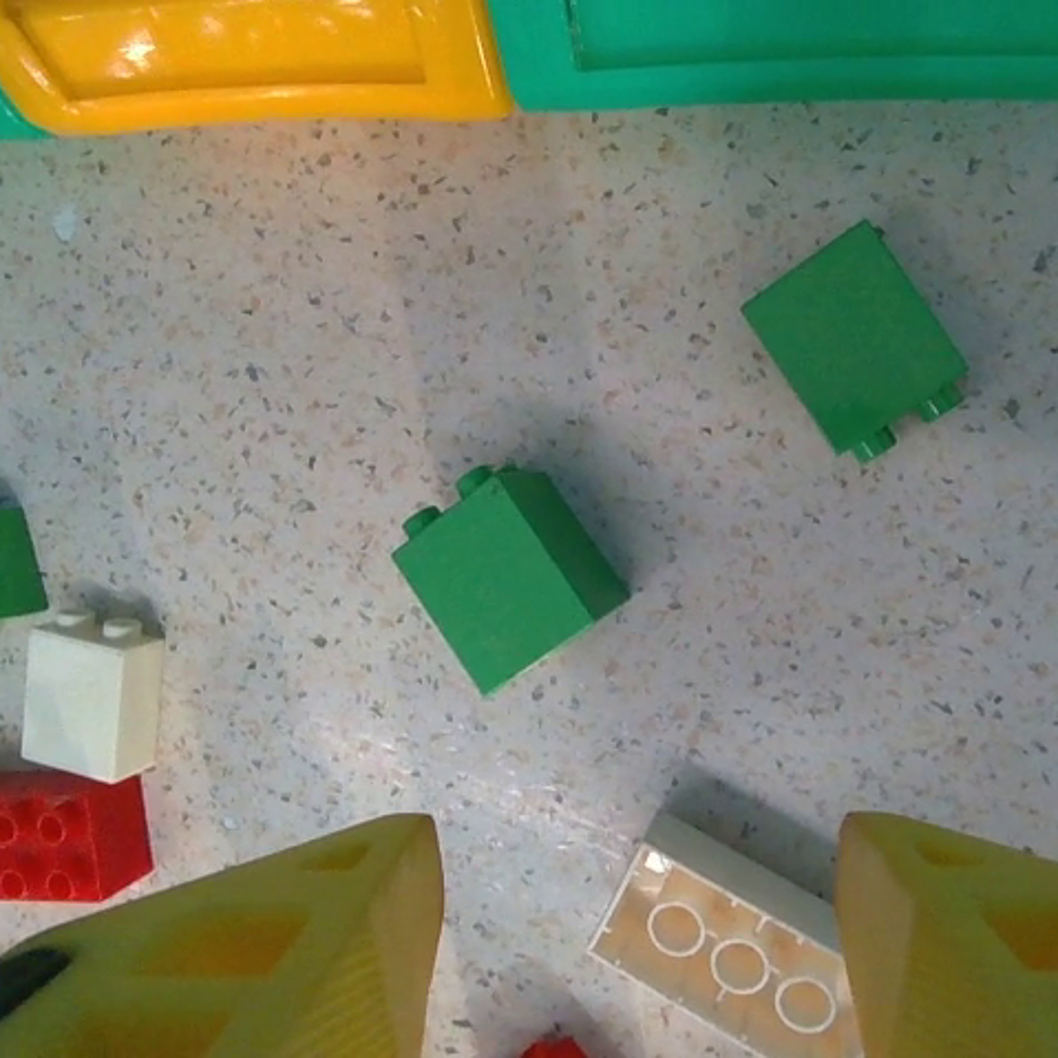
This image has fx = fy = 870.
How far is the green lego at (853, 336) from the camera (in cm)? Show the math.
Actual size ≈ 3.8 cm
Edges: (804, 262), (904, 414)
Apparent size = √((904 - 804)² + (414 - 262)²) = 182 px
Distance = focal length × actual size / apparent size = 870 × 3.8 / 182 = 18.2 cm
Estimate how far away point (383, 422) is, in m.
0.22
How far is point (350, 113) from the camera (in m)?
0.19
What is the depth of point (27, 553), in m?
0.25
